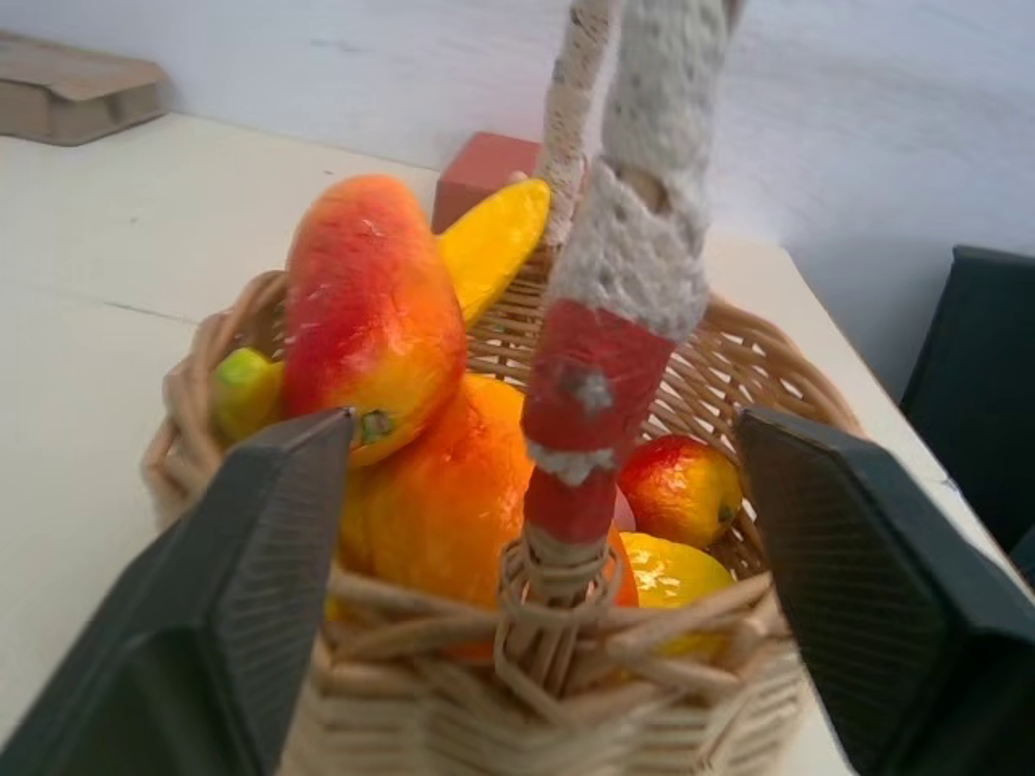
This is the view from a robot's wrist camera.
The basket handle at (626, 295), when compared with the mango-like fruit at (375, 346) in the photo, sits on the right.
Pushing the basket handle at (626, 295) to the mango-like fruit at (375, 346) moves it, in depth from the camera, farther
